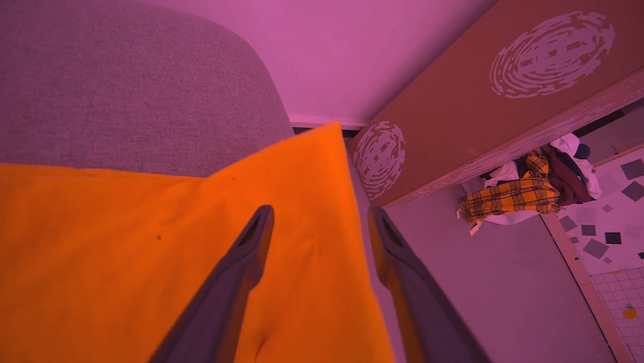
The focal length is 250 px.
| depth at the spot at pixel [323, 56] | 50.7 centimeters |
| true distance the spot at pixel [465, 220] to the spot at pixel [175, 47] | 101.9 centimeters |
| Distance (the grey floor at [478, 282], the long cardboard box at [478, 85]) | 66.7 centimeters |
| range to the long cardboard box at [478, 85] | 48.3 centimeters |
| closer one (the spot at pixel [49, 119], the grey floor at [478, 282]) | the spot at pixel [49, 119] |
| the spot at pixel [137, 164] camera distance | 16.7 centimeters |
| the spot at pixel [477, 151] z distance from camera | 50.1 centimeters |
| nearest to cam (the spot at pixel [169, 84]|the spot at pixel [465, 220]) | the spot at pixel [169, 84] |
